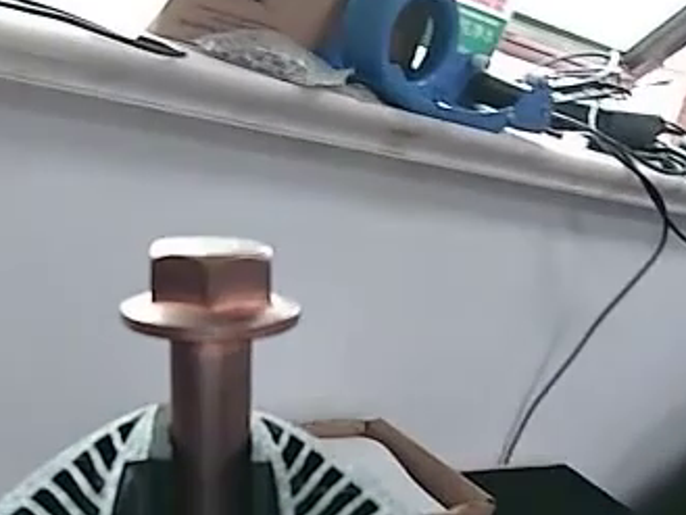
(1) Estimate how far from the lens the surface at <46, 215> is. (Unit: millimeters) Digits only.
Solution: 585
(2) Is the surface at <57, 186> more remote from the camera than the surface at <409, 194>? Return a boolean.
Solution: false
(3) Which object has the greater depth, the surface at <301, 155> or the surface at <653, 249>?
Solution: surface at <653, 249>
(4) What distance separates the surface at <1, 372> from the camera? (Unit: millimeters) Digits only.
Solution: 593
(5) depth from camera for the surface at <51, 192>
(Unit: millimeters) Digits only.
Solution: 582
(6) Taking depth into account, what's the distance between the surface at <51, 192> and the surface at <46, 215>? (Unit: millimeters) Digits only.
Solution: 15
